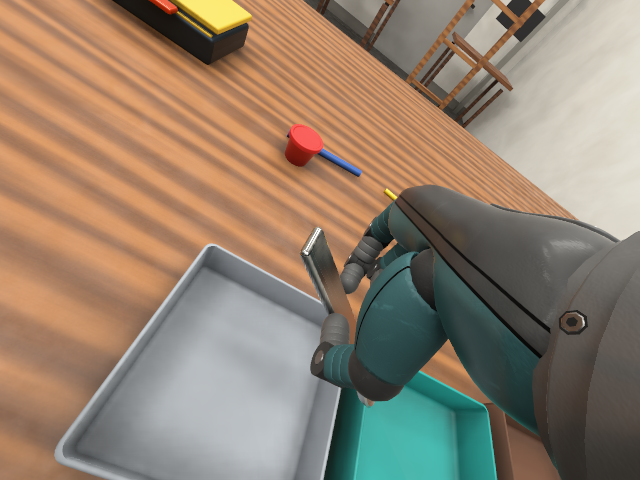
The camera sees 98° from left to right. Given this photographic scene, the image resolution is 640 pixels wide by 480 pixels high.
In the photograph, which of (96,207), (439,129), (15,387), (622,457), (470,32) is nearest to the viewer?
(622,457)

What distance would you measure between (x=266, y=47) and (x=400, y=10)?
13.578 ft

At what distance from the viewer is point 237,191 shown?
0.443 m

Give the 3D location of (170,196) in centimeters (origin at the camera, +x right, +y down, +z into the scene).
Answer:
(-20.5, -6.0, 38.1)

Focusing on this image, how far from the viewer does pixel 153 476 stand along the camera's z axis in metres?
0.233

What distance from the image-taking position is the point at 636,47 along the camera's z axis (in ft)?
7.436

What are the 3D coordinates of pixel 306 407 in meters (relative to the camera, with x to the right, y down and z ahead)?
(-0.016, 0.194, 0.321)

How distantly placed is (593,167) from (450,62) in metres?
2.831

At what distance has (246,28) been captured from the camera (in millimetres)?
638

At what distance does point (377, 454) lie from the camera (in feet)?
1.092

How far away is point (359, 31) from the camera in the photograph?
13.215 ft

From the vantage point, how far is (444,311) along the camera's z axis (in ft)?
0.238

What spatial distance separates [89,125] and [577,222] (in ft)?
1.672

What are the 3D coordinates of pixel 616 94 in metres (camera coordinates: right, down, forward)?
(2.347, -1.152, 2.200)

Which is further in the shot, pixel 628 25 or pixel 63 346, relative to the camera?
pixel 628 25

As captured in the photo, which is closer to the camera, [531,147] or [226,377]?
[226,377]

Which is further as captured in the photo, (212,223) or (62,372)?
(212,223)

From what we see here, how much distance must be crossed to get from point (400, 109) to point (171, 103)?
792 millimetres

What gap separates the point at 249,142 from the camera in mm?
516

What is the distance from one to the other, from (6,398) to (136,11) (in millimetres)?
652

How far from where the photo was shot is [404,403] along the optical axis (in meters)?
0.386

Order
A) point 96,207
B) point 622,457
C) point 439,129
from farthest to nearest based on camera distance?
point 439,129
point 96,207
point 622,457

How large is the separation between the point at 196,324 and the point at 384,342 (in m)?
0.277
